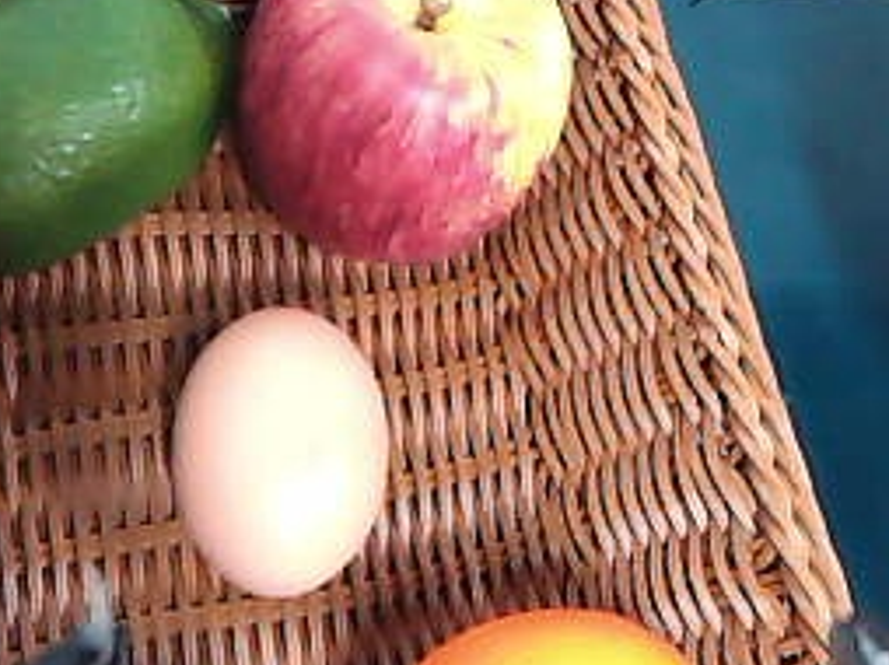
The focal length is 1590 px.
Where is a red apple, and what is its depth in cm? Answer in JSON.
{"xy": [404, 85], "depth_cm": 31.6}
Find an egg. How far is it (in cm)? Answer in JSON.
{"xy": [281, 411], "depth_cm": 31.5}
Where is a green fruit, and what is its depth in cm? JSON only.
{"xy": [54, 110], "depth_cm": 30.9}
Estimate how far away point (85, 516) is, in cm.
33.4
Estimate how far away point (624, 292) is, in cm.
35.8
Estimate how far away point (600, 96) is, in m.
0.365
